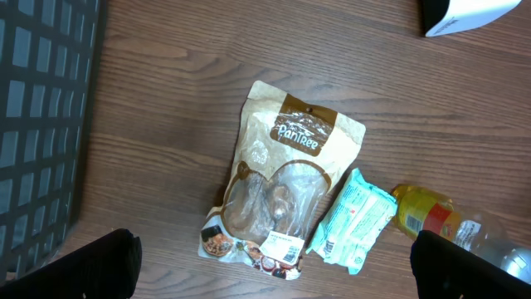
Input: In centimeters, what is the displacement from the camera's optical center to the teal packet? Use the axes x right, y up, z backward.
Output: (11.7, -8.1, -33.8)
